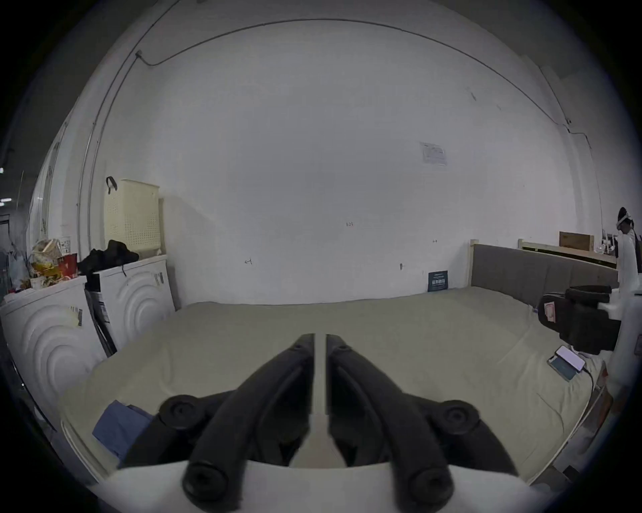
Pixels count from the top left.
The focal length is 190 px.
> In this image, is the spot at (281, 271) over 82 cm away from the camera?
Yes
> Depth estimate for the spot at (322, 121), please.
103.3 cm
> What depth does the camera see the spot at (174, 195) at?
106.6 cm
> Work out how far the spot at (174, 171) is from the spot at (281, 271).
112.4 cm
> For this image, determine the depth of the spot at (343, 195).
110.5 cm
